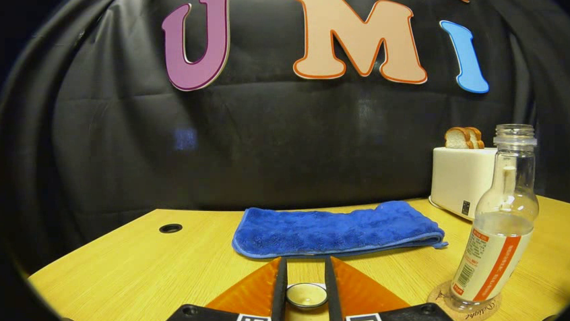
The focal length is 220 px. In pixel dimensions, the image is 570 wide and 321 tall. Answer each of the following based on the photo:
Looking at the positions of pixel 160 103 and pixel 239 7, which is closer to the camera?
pixel 239 7

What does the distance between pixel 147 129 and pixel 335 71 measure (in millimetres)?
473

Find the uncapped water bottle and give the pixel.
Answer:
(498, 236)

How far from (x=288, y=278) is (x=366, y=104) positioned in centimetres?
40.2

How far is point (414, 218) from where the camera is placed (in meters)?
0.297

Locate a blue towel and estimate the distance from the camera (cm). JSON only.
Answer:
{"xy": [337, 233], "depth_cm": 27.7}

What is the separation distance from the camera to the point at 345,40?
38.8cm

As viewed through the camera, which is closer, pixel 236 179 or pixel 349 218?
pixel 349 218

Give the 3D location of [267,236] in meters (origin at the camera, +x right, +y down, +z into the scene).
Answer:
(-0.026, 0.120, 0.289)

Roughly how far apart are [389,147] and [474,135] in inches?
8.08

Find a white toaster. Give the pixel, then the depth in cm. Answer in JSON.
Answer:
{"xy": [461, 179], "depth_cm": 31.6}

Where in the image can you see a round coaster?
(473, 315)

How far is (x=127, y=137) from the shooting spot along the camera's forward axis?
0.461m

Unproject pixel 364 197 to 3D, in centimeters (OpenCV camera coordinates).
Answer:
(19.0, 10.2, 49.2)

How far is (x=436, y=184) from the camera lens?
0.424 m

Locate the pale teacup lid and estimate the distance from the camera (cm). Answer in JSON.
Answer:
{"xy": [306, 295], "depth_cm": 10.7}

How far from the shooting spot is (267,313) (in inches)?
2.96

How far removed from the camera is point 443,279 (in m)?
0.163

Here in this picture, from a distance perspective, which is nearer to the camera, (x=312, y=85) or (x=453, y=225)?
(x=453, y=225)

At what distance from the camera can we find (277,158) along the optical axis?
47.8 centimetres

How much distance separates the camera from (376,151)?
45.9cm

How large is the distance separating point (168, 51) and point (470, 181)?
74.3cm
